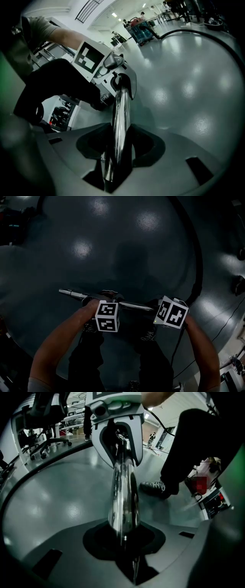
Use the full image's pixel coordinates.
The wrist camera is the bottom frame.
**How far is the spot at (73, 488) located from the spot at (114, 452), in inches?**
11.3

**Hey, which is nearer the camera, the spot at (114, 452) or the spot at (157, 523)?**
spot at (114, 452)

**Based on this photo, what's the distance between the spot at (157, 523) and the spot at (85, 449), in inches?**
37.8

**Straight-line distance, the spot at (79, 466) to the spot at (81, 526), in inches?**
15.3

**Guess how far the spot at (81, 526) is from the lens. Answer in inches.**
7.1

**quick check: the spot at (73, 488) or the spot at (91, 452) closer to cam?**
spot at (73, 488)

